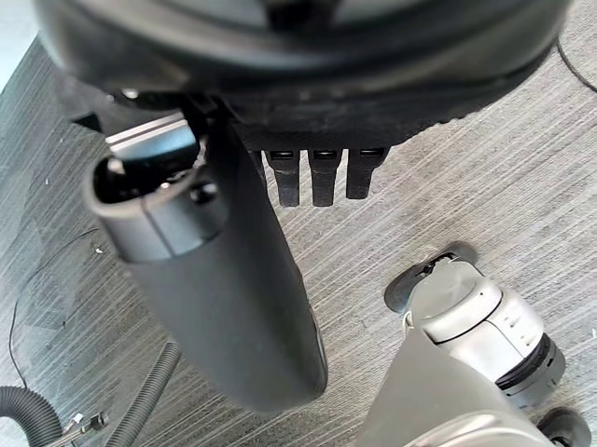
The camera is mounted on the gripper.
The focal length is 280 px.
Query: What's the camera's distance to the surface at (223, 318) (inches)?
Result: Maybe 2.3 in.
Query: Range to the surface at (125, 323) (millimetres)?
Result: Approximately 880 mm.
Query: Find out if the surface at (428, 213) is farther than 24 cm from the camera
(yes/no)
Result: yes
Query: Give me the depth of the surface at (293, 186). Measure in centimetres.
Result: Around 16.5 cm.
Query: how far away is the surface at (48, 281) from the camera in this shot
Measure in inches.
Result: Looks like 41.6 in.
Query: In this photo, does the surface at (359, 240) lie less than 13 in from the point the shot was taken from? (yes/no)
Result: no
